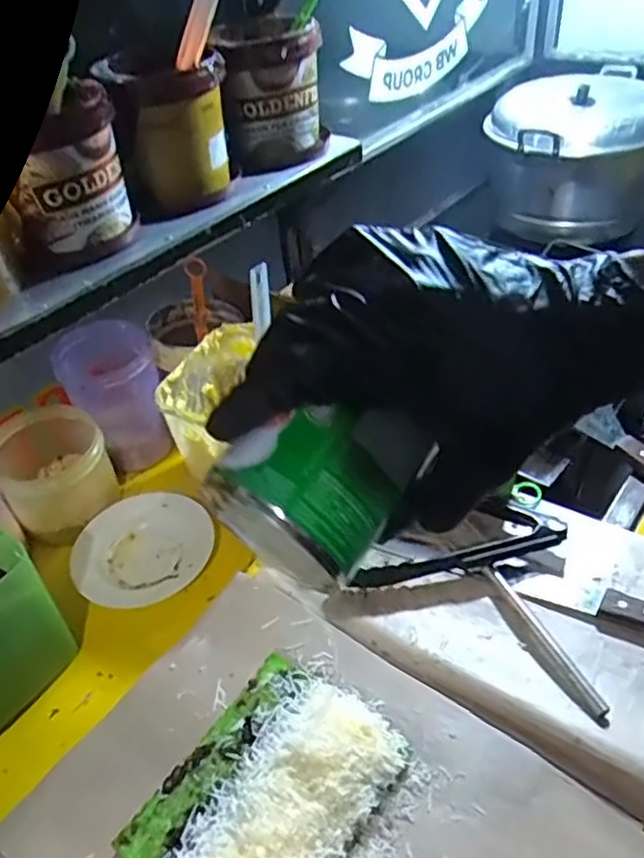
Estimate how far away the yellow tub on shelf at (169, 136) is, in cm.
68.0
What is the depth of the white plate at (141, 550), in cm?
69.9
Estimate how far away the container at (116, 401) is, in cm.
79.1
